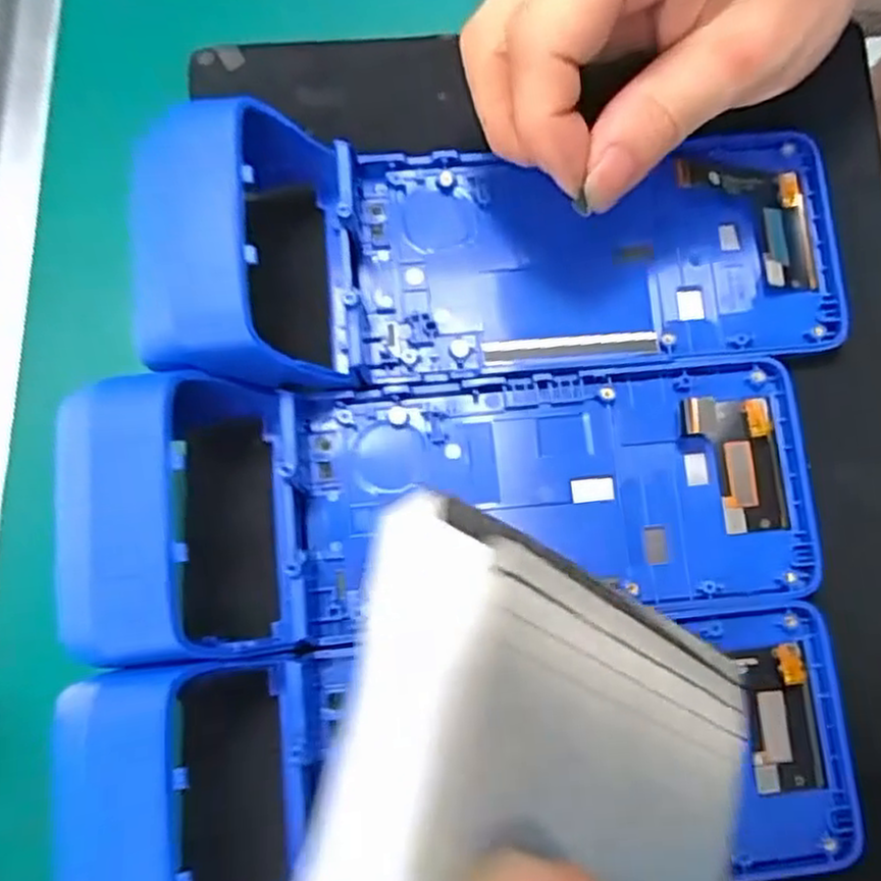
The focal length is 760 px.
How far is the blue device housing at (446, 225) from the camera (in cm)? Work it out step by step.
Endpoints: (129, 243), (834, 243)
Actual size ≈ 22.4 cm
Size in pixels = 834 - 129 = 705 px
Depth = focal length × actual size / size in pixels = 760 × 22.4 / 705 = 24.1 cm
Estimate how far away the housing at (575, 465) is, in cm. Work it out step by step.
Endpoints: (52, 532), (808, 469)
Actual size ≈ 22.8 cm
Size in pixels = √((808 - 52)² + (532 - 469)²) = 759 px
Depth = focal length × actual size / size in pixels = 760 × 22.8 / 759 = 22.8 cm
